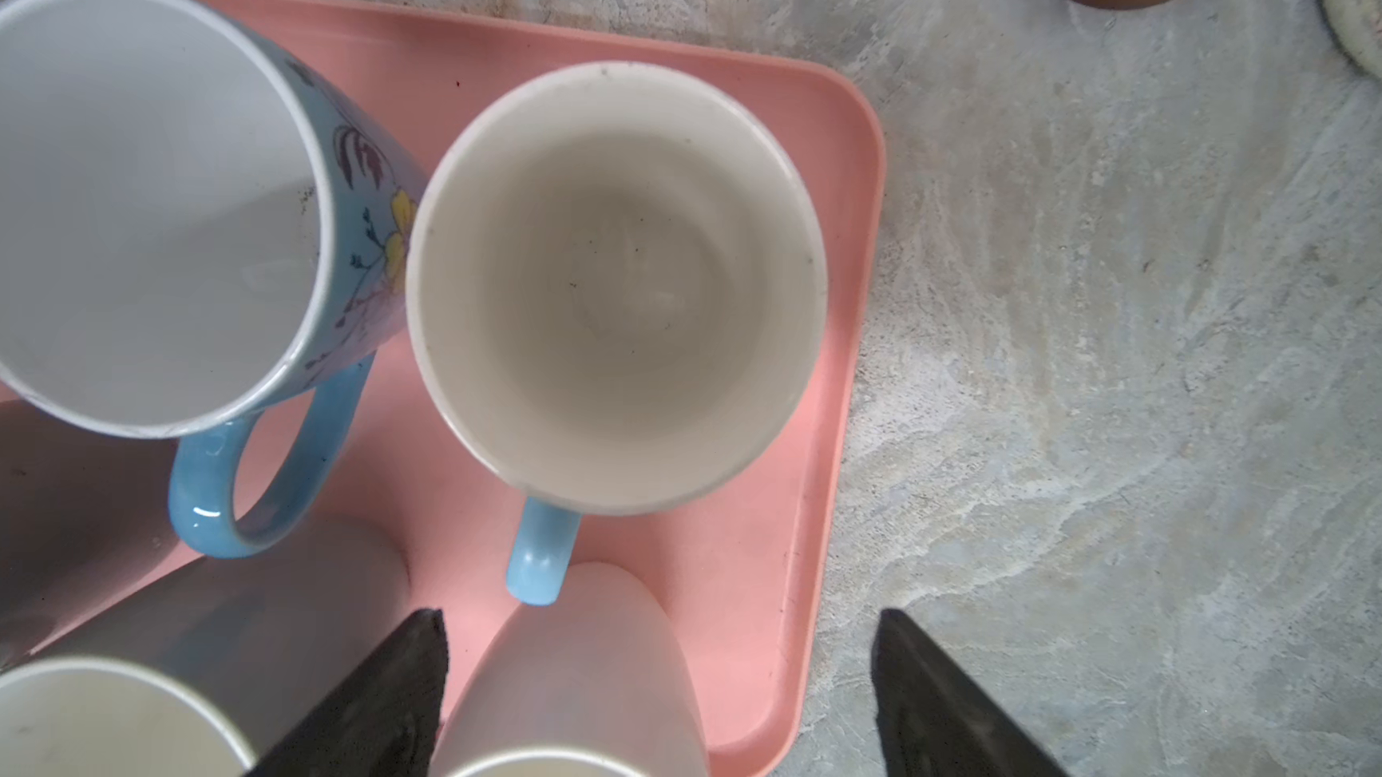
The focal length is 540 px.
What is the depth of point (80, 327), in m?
0.12
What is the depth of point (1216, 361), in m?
0.22
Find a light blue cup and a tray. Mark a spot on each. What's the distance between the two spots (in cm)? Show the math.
Light blue cup: pixel (165, 206), depth ≈ 14.9 cm
Tray: pixel (730, 555), depth ≈ 22.3 cm
Difference in the image plane ≈ 20.6 cm
Depth difference = 22.3 - 14.9 = 7.4 cm
Distance = √(difference in the image plane² + depth difference²) = √(20.6² + 7.4²) = 21.9 cm
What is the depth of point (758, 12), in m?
0.20
